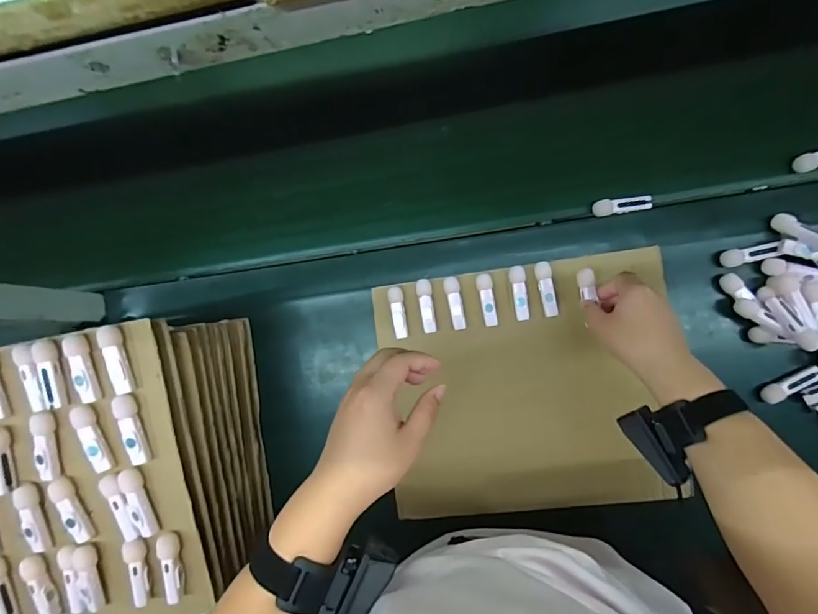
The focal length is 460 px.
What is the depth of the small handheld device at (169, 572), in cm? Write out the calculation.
Opposite edges: (166, 531), (174, 604)
Real span across the line of sight ≈ 7.0 cm
Apparent span = √((174 − 166)² + (604 − 531)²) = 73 px
Depth = focal length × real span ÷ apparent span = 460 × 7.0 ÷ 73 = 44.1 cm
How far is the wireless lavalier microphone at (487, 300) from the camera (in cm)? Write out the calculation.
Opposite edges: (482, 273), (493, 326)
Real span across the line of sight ≈ 6.6 cm
Apparent span = √((493 − 482)² + (326 − 273)²) = 54 px
Depth = focal length × real span ÷ apparent span = 460 × 6.6 ÷ 54 = 56.2 cm
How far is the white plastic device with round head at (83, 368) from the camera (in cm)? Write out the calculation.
Opposite edges: (71, 333), (93, 402)
Real span across the line of sight ≈ 6.7 cm
Apparent span = √((93 − 71)² + (402 − 333)²) = 72 px
Depth = focal length × real span ÷ apparent span = 460 × 6.7 ÷ 72 = 42.8 cm
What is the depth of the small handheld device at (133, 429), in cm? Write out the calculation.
Opposite edges: (121, 394), (140, 465)
Real span across the line of sight ≈ 6.9 cm
Apparent span = √((140 − 121)² + (465 − 394)²) = 73 px
Depth = focal length × real span ÷ apparent span = 460 × 6.9 ÷ 73 = 43.5 cm
